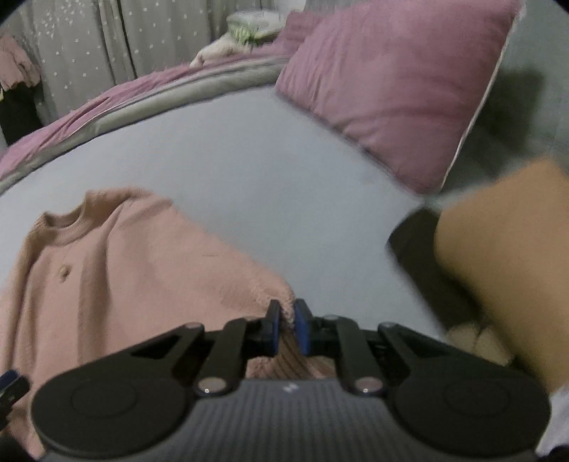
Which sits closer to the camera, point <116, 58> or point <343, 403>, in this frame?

point <343, 403>

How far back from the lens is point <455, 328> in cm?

21.2

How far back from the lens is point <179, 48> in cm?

159.0

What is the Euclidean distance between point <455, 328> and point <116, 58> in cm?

257.6

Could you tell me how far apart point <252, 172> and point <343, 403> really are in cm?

42.7

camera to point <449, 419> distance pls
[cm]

3.9

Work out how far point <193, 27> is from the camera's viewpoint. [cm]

150.1

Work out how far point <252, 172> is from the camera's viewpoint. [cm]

43.9

